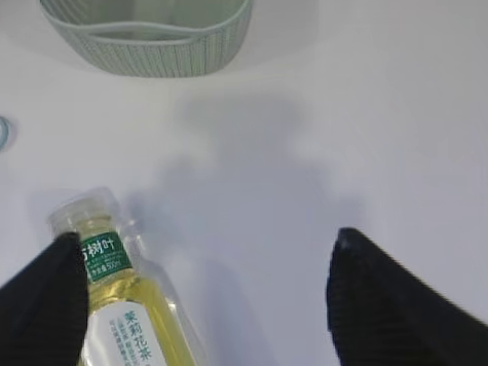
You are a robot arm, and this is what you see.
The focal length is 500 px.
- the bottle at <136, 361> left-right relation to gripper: Left
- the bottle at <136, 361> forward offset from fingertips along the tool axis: 108 millimetres
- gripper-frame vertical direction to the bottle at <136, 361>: Down
